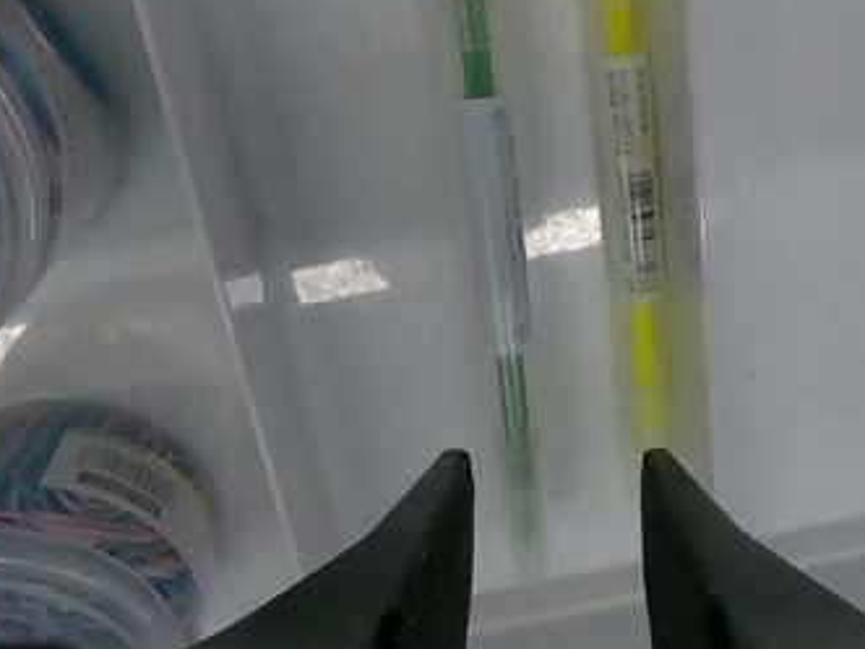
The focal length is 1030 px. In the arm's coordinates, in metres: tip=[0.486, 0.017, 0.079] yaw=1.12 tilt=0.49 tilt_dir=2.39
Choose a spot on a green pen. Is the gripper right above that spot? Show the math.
Green pen: at (485, 126)
Where the gripper would land: (512, 288)
Gap right in the picture: about -0.005 m
Gap up in the picture: about 0.033 m
Picture right, in the arm's axes = (cos(yaw), sin(yaw)) = (cos(1.12), sin(1.12)) = (0.436, 0.900)
Picture up, in the arm's axes = (-sin(yaw), cos(yaw)) = (-0.900, 0.436)
Move = gap right * picture right + gap up * picture up = -0.005 * (0.436, 0.900) + 0.033 * (-0.900, 0.436) = (-0.032, 0.010) m
New position = tip + move = (0.486, 0.017) + (-0.032, 0.010) = (0.454, 0.027) m
Length of the move = sqrt((-0.032)^2 + 0.010^2) = 0.034 m
Lined up (within 0.02 m)? 0.034 >= 0.02, so no
